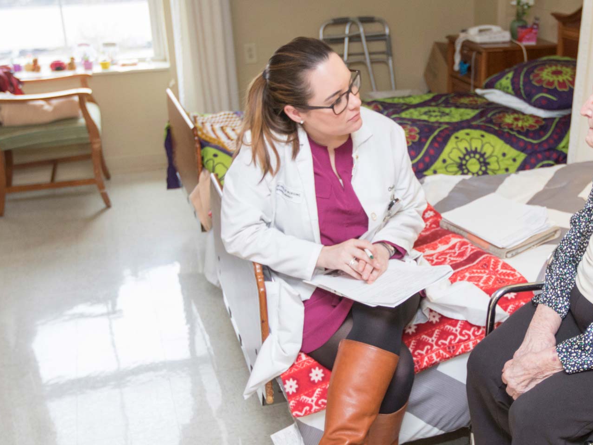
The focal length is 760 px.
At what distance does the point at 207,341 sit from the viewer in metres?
2.65

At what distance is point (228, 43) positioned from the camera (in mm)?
4600

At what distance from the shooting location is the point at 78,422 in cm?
223

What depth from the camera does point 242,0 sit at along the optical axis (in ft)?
15.9

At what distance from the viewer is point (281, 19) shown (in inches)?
195

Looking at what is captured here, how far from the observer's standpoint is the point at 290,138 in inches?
73.8

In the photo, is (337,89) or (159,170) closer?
(337,89)

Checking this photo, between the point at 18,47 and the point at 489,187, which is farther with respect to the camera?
the point at 18,47

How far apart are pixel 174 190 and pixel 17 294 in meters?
1.42

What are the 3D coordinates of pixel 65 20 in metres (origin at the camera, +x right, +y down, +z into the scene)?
(-1.43, -1.25, 4.69)

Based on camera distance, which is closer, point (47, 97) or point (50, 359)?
point (50, 359)

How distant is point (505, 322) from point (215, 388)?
1.00 metres

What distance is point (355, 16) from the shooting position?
5.06 m

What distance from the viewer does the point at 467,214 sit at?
7.83 feet

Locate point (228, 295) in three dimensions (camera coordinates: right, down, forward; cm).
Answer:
(-21, 22, 231)

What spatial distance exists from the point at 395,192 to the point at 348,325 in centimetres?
38

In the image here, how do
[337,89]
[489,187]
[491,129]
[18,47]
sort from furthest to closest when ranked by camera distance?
[18,47] → [491,129] → [489,187] → [337,89]

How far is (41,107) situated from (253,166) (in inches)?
97.9

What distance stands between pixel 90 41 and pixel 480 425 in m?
3.86

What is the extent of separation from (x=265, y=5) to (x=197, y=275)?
2.35m

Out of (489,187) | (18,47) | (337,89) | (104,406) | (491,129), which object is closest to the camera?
(337,89)

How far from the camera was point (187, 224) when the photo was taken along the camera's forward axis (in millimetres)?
3790

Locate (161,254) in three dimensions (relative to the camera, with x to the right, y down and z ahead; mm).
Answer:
(-611, 144, 3439)
